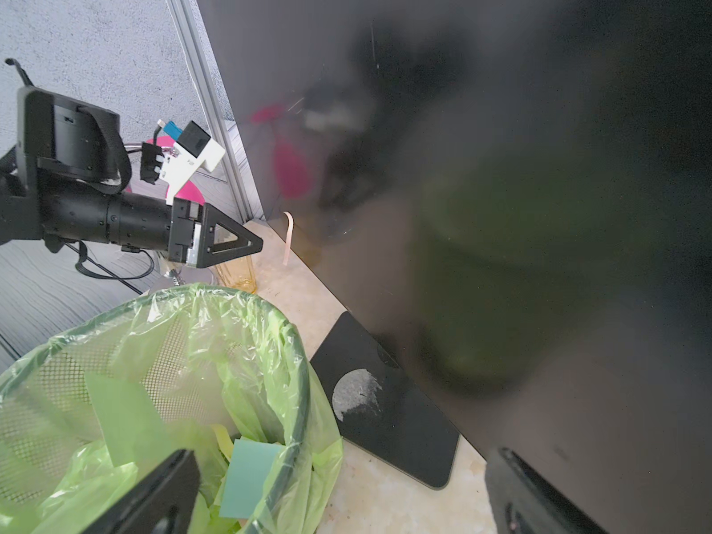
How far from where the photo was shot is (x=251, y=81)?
1.083 ft

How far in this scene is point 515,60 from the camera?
0.112 metres

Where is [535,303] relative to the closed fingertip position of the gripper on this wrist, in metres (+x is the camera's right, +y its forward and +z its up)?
(0.085, 0.047, 0.038)

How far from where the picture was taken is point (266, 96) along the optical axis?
31.2cm

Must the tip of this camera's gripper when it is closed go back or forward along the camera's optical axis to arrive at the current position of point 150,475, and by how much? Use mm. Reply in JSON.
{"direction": "back", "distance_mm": 19}

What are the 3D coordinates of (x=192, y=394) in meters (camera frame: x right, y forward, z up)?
(-0.180, 0.316, -0.131)

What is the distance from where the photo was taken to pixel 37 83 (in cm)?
48.3

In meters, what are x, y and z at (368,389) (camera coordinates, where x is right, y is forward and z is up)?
(0.018, 0.452, -0.176)

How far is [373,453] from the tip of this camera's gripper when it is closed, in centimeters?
35.1

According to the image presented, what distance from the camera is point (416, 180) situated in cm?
17.8

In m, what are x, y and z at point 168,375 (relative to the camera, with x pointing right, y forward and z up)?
(-0.191, 0.293, -0.103)

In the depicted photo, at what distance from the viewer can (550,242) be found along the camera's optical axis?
0.405 ft

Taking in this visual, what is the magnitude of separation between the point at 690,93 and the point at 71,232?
405mm

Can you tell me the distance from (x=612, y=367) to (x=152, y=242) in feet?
1.205

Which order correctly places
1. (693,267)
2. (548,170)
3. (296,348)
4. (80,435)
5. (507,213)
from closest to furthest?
(693,267)
(548,170)
(507,213)
(296,348)
(80,435)

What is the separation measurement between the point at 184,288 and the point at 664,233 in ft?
1.020

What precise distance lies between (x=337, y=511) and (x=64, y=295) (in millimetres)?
651

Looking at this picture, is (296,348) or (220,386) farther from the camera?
(220,386)

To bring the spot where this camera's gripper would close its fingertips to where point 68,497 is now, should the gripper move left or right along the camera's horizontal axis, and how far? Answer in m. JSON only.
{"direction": "left", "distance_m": 0.188}

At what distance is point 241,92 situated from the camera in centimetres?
36.8

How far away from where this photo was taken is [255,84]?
12.77 inches

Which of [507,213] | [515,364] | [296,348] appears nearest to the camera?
[507,213]

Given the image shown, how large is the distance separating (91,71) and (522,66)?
0.729m

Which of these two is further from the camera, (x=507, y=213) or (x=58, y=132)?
(x=58, y=132)

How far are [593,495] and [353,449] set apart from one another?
1.014 feet

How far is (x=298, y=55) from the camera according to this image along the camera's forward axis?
9.09 inches

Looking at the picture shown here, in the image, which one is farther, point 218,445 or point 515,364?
point 218,445
